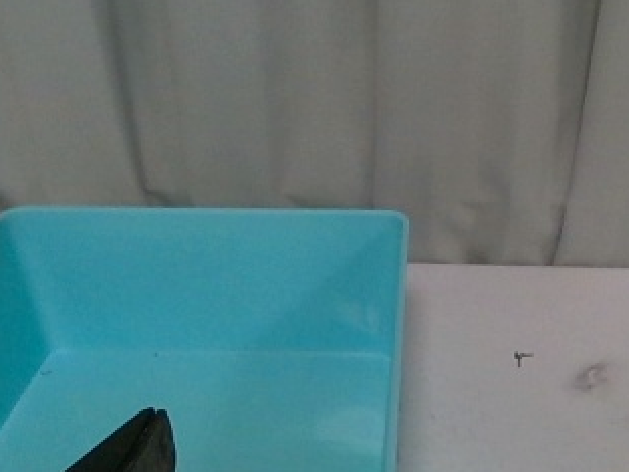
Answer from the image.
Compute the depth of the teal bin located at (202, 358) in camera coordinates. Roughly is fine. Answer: Roughly 52 cm.
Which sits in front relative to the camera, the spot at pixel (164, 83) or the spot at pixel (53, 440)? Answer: The spot at pixel (53, 440) sits closer.
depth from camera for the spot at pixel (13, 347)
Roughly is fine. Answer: About 50 cm.
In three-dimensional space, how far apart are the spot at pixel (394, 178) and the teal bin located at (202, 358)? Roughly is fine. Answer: I get 18 cm.
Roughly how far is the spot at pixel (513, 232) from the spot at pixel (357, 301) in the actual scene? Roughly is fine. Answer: Best guess: 15 cm.
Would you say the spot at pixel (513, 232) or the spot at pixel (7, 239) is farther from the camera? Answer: The spot at pixel (513, 232) is the more distant one.
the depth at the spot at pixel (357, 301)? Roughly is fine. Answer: Looks like 50 cm.
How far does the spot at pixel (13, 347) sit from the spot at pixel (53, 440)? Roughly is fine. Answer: approx 7 cm
